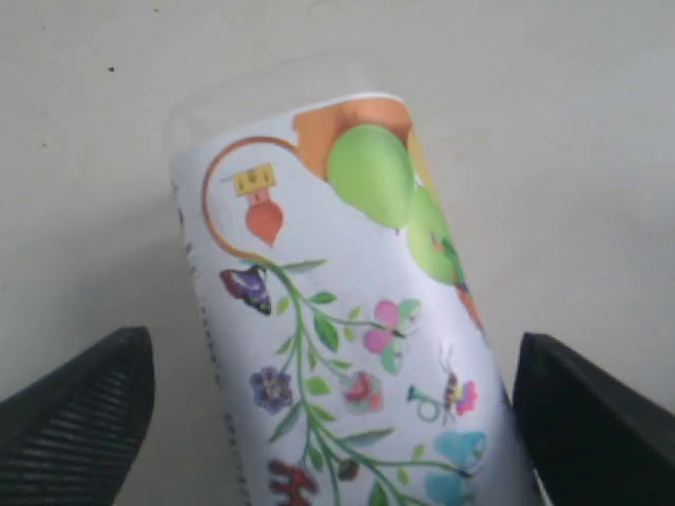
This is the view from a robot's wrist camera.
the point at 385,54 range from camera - 7.4in
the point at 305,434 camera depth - 3.4in
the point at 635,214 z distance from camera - 6.7in
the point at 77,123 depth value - 7.4in
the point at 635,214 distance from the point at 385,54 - 3.9in
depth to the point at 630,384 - 6.3in
